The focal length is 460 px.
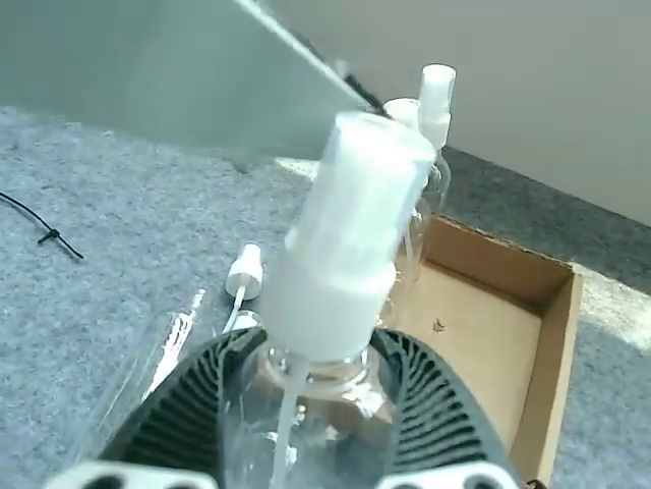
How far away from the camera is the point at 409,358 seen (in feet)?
0.335

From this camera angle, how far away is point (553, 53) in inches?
15.27

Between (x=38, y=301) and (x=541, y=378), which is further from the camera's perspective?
(x=38, y=301)

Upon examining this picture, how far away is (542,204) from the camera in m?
0.424

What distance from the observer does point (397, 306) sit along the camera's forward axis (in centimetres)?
30.8

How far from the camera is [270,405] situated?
4.00 inches

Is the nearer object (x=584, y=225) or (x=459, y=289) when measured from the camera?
(x=459, y=289)

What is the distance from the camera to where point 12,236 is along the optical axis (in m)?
0.318

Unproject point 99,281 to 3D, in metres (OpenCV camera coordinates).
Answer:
(-0.154, 0.023, 0.297)

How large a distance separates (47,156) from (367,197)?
1.304ft

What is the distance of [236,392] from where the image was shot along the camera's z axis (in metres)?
0.100

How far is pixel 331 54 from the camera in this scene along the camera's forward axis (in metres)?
0.502

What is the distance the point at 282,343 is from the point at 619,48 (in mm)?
393

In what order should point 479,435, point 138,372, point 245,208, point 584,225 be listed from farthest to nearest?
point 584,225, point 245,208, point 138,372, point 479,435

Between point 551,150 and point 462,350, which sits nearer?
point 462,350

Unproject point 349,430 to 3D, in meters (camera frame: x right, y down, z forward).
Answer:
(0.003, 0.041, 0.102)

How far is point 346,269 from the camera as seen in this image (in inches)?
3.58

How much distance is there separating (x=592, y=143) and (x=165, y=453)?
1.432 ft

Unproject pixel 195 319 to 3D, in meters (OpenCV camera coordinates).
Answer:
(-0.088, 0.046, 0.285)

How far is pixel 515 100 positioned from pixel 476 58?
0.052 meters

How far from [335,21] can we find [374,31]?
1.84 inches

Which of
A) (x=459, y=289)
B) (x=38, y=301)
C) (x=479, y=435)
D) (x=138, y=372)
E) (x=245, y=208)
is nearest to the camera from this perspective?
(x=479, y=435)

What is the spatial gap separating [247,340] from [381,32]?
425mm
